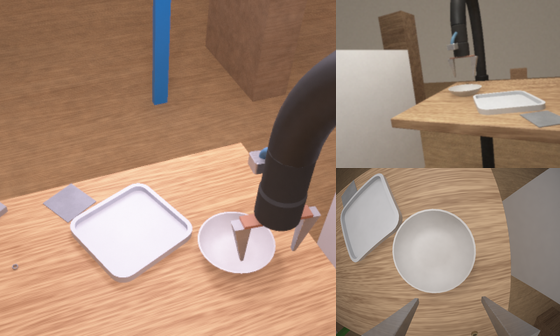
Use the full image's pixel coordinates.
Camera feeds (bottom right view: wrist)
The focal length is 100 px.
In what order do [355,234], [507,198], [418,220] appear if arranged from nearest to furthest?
1. [418,220]
2. [355,234]
3. [507,198]

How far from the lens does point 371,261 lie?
0.192 meters

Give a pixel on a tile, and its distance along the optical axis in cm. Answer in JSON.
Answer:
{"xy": [349, 193], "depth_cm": 17.0}

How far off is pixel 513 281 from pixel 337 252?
51.36 inches

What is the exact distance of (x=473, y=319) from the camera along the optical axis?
20.4 centimetres

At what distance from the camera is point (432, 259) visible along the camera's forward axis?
18.5 cm

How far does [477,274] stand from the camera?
192 mm

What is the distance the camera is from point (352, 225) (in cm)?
18.0

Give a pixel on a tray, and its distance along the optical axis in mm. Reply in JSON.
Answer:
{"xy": [370, 217], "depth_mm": 178}

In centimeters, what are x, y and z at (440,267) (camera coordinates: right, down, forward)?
(-1.3, 2.9, 18.7)

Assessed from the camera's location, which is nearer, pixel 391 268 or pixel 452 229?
pixel 452 229

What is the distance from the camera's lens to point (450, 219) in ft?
0.522

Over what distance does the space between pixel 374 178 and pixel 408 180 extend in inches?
3.87

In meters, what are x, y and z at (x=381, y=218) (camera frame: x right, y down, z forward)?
(-0.143, -0.072, 0.179)

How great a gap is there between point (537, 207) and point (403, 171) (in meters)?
0.591

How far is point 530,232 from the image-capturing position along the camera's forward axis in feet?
1.482

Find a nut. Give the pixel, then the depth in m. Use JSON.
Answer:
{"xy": [474, 333], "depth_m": 0.200}

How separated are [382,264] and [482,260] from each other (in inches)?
8.28

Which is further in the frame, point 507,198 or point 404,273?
point 507,198

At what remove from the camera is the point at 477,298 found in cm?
19.7

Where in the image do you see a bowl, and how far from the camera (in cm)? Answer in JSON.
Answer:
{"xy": [434, 251], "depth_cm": 18.4}
